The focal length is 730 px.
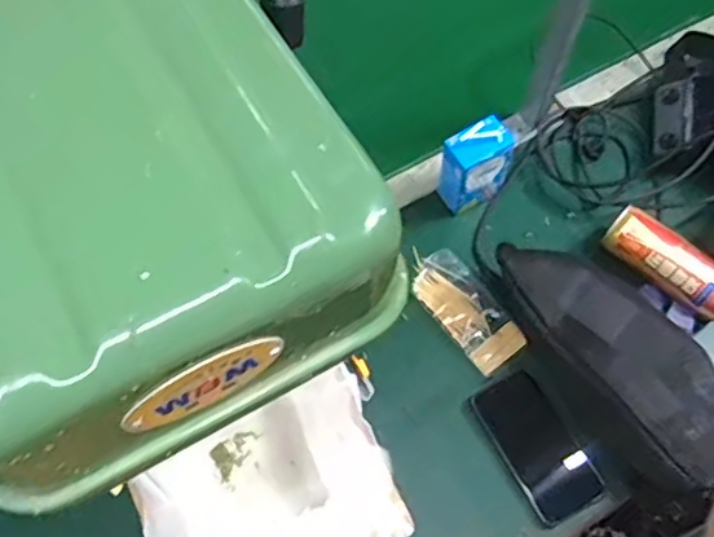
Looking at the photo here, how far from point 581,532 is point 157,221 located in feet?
2.054

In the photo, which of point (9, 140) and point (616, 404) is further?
point (616, 404)

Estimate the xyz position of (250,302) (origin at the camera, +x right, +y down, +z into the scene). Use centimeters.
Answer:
(-2.8, 0.9, 19.2)

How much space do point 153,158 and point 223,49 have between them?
0.045 metres

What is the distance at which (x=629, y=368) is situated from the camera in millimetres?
692

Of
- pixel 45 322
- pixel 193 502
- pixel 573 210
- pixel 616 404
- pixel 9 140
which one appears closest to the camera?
pixel 45 322

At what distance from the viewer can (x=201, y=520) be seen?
513 mm

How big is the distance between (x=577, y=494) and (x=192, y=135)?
61.8 cm

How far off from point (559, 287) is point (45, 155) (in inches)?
24.14

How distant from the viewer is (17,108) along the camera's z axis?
21.0 centimetres

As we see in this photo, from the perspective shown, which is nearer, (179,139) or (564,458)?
(179,139)

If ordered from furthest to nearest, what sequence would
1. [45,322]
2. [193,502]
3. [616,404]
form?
[616,404] → [193,502] → [45,322]

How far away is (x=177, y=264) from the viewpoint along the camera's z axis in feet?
0.620

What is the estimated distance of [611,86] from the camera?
92.6cm

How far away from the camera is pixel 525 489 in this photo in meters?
0.717

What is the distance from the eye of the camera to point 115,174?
20.0cm

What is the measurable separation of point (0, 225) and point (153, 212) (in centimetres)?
3.9

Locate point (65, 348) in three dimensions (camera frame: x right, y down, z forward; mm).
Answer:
(-71, 20, 179)

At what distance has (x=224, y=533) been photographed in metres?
0.508

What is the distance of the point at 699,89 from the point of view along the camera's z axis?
86.5 centimetres

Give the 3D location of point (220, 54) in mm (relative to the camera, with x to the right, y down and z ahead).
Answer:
(-42, -65, 224)

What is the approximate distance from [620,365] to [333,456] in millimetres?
319

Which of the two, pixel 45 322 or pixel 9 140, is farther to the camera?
pixel 9 140
